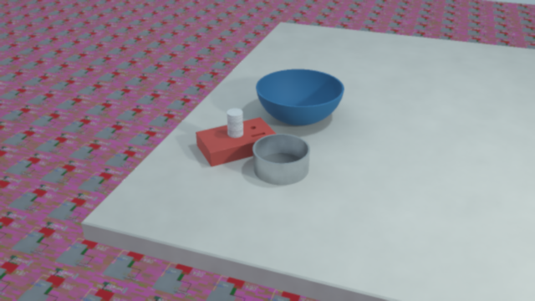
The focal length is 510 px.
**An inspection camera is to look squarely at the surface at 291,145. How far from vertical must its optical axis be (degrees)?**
89°

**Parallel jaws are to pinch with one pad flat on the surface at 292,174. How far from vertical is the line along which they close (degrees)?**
89°

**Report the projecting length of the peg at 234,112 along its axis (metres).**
0.036 metres

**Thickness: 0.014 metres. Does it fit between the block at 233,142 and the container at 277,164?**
No

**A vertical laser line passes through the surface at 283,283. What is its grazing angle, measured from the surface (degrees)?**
0°

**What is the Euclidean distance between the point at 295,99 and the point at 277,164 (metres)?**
0.235 metres

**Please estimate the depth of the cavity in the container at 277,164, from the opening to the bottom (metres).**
0.031 metres

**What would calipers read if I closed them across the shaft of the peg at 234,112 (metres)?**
0.022 metres

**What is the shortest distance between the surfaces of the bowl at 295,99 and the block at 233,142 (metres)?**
0.015 metres

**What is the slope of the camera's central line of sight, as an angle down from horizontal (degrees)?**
33°

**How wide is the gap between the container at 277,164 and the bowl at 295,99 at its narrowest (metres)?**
0.049 metres

